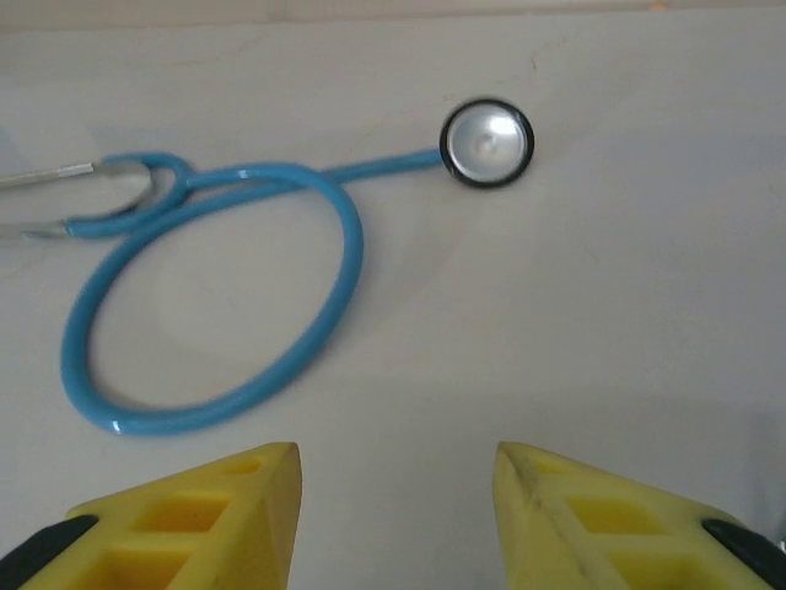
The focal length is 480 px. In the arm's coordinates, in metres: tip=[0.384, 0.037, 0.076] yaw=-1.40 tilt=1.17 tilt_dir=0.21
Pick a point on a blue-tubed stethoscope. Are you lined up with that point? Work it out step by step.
Blue-tubed stethoscope: pixel (76, 338)
Where the gripper would land, going straight down: (416, 545)
Error right in the picture ≈ -0.138 m
Error up in the picture ≈ 0.078 m
Picture right, in the arm's axes = (cos(yaw), sin(yaw)) = (cos(-1.40), sin(-1.40)) = (0.170, -0.985)
Picture up, in the arm's axes = (-sin(yaw), cos(yaw)) = (0.985, 0.170)
Move = error right × picture right + error up × picture up = -0.138 × (0.170, -0.985) + 0.078 × (0.985, 0.170) = (0.053, 0.149) m
New position = tip + move = (0.384, 0.037) + (0.053, 0.149) = (0.437, 0.186) m
Length of the move = √(0.053² + 0.149²) = 0.158 m
Lined up (within 0.02 m)? 0.158 ≥ 0.02, so no
